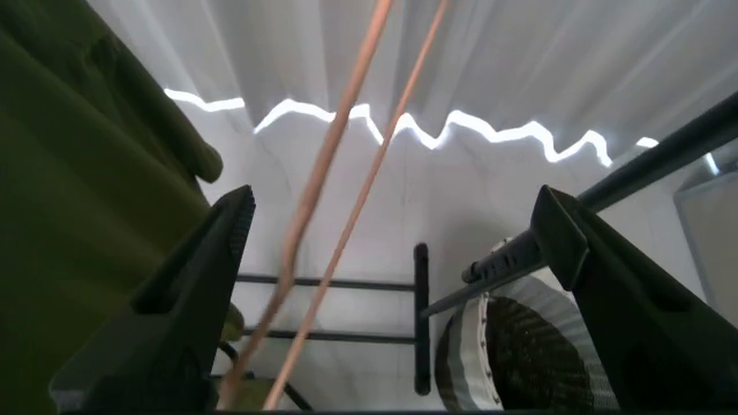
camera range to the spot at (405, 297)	110 cm
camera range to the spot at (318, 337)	104 cm
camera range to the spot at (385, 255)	114 cm
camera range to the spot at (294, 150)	124 cm
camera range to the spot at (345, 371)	102 cm
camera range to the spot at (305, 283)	109 cm
